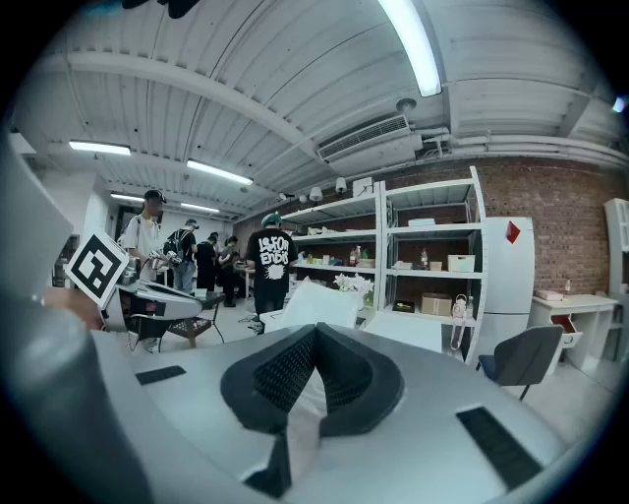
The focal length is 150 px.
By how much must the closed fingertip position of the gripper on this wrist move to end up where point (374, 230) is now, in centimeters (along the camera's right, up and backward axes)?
(65.2, 28.7, -144.0)

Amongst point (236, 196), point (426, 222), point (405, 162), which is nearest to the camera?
point (426, 222)

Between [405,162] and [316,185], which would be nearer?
[405,162]

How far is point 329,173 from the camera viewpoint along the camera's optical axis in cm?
291.4

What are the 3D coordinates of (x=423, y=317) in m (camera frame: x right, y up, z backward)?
(1.002, -0.608, -1.147)

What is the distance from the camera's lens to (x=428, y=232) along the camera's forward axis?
1.29 m

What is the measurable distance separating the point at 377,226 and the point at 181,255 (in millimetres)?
3050

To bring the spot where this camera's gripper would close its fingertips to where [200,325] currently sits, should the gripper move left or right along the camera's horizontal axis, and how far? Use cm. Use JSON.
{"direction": "left", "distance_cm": 123.5}

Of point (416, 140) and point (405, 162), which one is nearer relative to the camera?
point (416, 140)

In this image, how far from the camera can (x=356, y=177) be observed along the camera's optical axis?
7.623 ft

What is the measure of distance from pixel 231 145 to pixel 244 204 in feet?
10.27

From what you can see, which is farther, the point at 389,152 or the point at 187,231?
the point at 187,231

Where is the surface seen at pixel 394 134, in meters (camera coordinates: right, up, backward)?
(0.962, 1.438, -1.407)

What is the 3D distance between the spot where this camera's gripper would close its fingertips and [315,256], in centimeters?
282.1

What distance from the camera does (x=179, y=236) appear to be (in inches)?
82.35

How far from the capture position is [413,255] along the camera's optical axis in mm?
1799

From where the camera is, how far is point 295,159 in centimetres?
249.2

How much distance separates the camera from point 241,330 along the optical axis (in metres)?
1.90

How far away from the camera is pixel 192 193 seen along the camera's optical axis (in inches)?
144.21

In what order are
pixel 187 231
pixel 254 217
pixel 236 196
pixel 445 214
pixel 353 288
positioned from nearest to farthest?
pixel 353 288, pixel 445 214, pixel 187 231, pixel 236 196, pixel 254 217

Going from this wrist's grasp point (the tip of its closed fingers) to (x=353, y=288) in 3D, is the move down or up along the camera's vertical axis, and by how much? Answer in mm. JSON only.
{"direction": "down", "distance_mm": 135}

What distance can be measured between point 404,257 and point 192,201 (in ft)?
19.16

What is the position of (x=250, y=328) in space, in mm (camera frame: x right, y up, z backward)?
(-968, -1123, -1958)

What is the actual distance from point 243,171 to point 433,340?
3.74 m

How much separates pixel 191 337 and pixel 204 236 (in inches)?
211.88

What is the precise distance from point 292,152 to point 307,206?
1211 millimetres

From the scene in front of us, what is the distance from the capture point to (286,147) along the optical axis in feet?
6.96
